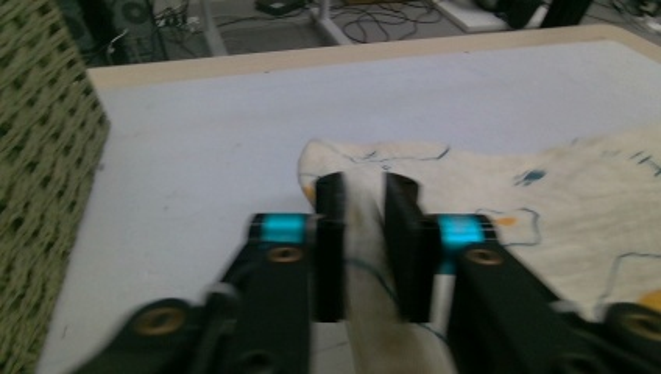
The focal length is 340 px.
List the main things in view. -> A black gripper, a patterned cream cloth, a white table, a green textured object and some cables on the floor are in view.
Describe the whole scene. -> A black two-fingered gripper with bright blue bands is pinching a cream cloth marked with blue lines and orange patches, over a white tabletop with a pale edge. A green, coarsely textured object stands at the left. Cables and other equipment lie on the floor beyond the table.
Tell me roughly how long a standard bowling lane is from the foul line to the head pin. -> It is about 18.3 metres, or 60 feet, long.
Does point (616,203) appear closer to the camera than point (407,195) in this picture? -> No
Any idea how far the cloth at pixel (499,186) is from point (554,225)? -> Somewhere around 36 mm.
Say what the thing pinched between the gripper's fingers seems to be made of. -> Soft woven fabric
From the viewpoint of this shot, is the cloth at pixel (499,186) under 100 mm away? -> No
